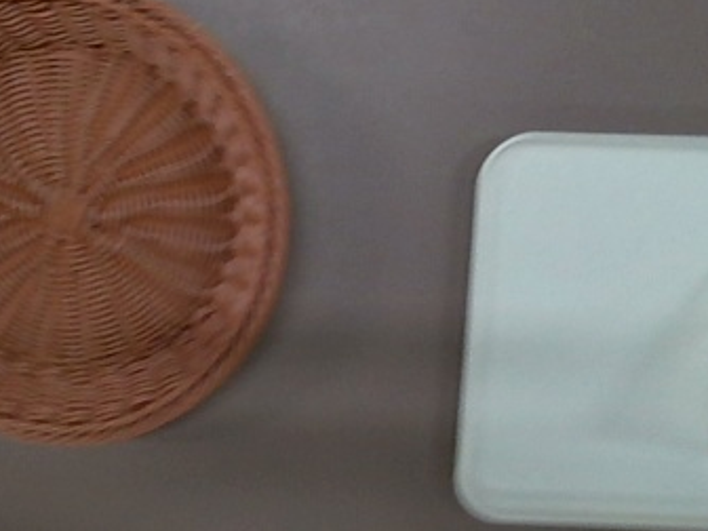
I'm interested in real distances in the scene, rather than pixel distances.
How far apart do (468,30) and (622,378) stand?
0.835 feet

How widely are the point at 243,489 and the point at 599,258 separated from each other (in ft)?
0.958

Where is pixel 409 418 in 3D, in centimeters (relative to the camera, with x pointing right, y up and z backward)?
(3.7, -10.7, -57.4)

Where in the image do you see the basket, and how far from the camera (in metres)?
(57, 207), 0.527 metres

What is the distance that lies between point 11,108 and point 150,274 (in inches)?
5.57

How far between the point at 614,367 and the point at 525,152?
15.9 centimetres

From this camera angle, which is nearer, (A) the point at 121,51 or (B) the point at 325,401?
(A) the point at 121,51

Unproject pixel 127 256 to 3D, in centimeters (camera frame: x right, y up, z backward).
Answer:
(-15.2, 0.6, -53.4)

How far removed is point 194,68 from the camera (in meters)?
0.489

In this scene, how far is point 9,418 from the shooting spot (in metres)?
0.513

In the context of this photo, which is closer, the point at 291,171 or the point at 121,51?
the point at 121,51

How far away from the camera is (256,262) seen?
0.510 m

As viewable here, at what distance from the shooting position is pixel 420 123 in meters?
0.545

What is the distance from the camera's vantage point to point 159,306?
1.771 feet

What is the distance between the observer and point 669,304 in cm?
57.1

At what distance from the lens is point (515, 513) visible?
23.00 inches

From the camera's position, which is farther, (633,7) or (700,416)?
(700,416)

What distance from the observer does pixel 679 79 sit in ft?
1.807
